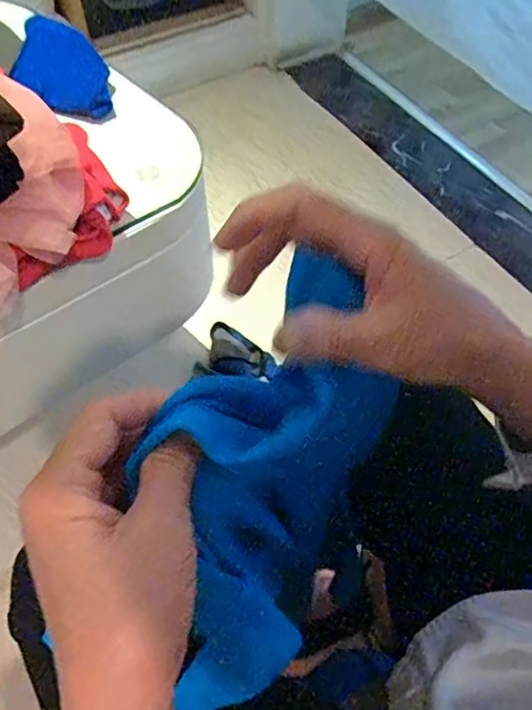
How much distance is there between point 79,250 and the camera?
1.645 feet

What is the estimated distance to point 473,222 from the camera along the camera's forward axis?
139.7cm

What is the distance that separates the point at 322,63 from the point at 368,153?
1.453ft

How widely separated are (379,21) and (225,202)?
0.69 meters

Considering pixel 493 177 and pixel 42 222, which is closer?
pixel 42 222

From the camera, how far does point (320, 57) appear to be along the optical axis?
1.67 m

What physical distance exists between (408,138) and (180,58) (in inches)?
28.28

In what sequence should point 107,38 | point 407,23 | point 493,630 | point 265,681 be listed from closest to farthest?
point 265,681, point 493,630, point 407,23, point 107,38

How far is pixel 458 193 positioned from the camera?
1369mm

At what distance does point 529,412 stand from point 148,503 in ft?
0.62

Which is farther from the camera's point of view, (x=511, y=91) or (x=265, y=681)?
(x=511, y=91)

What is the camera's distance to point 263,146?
1363 mm

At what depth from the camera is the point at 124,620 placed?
0.20 metres

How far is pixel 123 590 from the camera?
200 millimetres

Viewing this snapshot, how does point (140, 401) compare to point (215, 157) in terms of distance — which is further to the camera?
point (215, 157)

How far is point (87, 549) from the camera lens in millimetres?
204

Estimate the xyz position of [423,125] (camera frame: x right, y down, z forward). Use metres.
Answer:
(0.402, -0.584, 1.451)

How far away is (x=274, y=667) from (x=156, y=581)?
16.2cm

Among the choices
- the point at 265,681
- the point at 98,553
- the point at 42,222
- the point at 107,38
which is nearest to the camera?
the point at 98,553

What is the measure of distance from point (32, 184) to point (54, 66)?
27.7cm

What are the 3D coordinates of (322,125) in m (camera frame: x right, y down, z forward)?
(0.144, -0.585, 1.461)

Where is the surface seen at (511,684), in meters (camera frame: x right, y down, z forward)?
(0.148, 0.198, 0.333)

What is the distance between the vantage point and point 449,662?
0.35m
